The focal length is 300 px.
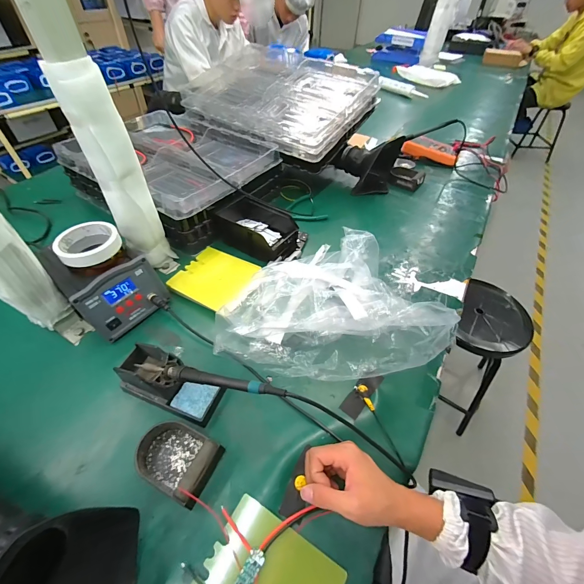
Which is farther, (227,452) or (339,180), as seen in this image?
(339,180)

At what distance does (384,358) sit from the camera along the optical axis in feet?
1.60

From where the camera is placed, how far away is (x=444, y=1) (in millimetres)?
1974

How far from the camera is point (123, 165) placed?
48.6 centimetres

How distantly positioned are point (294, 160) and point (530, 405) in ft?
4.75

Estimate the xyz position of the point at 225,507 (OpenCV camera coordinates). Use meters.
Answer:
(-0.084, 0.271, 0.373)

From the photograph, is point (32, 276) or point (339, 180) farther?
point (339, 180)

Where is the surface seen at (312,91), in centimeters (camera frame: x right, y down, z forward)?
(6.1, -58.9, 86.9)

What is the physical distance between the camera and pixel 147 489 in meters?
0.39

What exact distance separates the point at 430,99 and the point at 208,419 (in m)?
2.18

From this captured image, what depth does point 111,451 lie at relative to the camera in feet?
1.46

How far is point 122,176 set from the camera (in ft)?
1.62

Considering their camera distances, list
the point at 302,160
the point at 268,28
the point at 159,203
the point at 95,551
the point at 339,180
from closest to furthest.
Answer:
1. the point at 95,551
2. the point at 159,203
3. the point at 302,160
4. the point at 339,180
5. the point at 268,28

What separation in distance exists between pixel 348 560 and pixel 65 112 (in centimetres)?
69.3

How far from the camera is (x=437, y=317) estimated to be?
0.48 metres

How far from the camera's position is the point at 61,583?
28.5 cm

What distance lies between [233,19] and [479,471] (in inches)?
93.06

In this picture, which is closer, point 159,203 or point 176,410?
point 176,410

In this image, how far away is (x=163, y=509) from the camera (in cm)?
37.1

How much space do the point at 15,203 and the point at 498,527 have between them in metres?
1.18

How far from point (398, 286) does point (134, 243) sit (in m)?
0.55

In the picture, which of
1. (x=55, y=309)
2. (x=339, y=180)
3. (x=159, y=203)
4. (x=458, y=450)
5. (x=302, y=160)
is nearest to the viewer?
(x=55, y=309)

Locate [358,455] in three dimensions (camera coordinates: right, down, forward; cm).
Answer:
(7.8, 18.9, 34.4)
